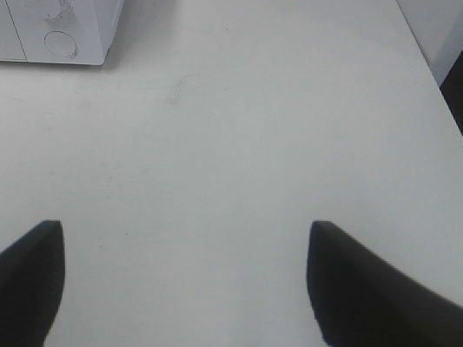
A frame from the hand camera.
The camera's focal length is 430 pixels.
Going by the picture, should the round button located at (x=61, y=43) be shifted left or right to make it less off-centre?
right

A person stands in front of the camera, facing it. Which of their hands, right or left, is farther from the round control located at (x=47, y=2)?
left

